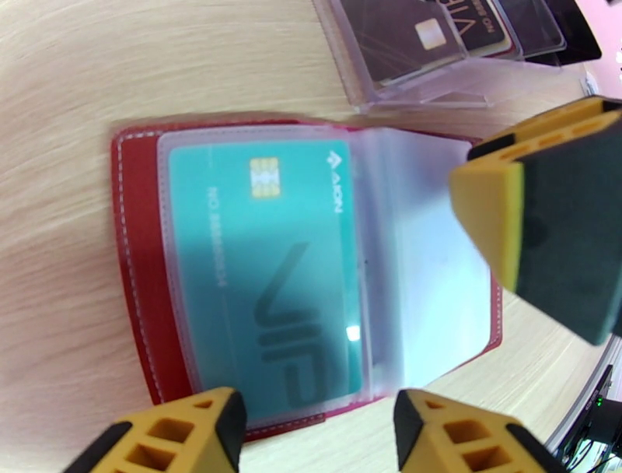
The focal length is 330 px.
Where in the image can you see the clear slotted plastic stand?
[436,86]

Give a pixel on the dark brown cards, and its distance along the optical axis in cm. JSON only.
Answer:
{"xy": [420, 40], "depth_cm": 9.1}

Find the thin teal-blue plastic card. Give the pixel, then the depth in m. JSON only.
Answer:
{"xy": [265, 272], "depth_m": 0.092}

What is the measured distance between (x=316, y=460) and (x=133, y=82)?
0.153 m

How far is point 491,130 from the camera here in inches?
5.93

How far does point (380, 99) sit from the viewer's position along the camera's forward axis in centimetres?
11.0

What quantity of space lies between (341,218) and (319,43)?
0.235 feet

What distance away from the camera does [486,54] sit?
8.2 cm

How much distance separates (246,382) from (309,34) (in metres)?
0.127

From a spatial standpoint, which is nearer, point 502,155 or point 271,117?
point 502,155

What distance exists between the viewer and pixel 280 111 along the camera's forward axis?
0.104 metres

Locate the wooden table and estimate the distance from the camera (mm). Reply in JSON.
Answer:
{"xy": [62, 93], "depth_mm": 73}

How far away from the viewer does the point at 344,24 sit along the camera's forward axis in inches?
4.20

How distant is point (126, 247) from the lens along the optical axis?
0.081m

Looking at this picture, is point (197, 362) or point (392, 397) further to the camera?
point (392, 397)

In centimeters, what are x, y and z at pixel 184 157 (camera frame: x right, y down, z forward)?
(-3.6, -2.4, 8.4)

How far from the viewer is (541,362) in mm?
177

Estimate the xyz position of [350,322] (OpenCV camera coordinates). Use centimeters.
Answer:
(1.2, 2.6, 10.3)

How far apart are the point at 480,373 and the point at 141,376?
15.8cm

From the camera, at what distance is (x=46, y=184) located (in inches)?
2.88
